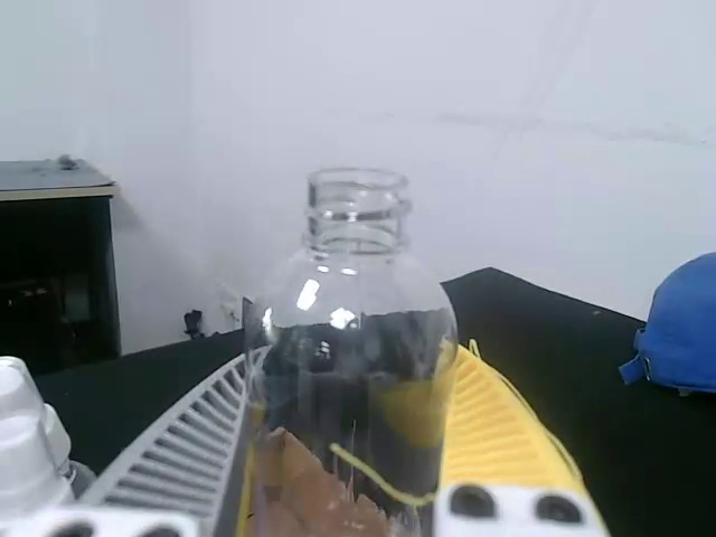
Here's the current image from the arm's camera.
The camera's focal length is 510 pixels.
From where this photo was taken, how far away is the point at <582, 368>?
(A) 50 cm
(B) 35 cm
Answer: A
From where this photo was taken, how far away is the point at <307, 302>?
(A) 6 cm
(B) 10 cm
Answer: B
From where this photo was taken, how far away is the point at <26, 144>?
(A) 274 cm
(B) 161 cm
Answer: B
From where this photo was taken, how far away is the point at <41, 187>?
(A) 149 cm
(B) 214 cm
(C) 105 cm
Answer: A
